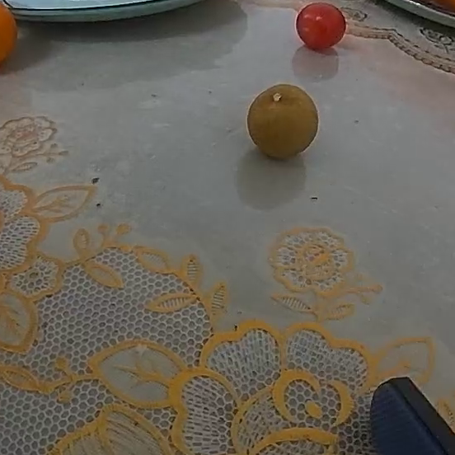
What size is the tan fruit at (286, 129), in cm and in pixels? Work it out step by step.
True size ≈ 2.4 cm
Edges: (266, 89), (299, 153)
Size in pixels = √((299 − 266)² + (153 − 89)²) = 72 px
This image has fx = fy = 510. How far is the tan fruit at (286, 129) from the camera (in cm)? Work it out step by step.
Depth = focal length × true size ÷ size in pixels = 510 × 2.4 ÷ 72 = 17.0 cm
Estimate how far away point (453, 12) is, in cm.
24.2
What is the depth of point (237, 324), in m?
0.132
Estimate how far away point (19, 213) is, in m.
0.159
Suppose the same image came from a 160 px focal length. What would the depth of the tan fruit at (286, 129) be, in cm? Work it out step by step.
Depth = focal length × true size ÷ size in pixels = 160 × 2.4 ÷ 72 = 5.3 cm
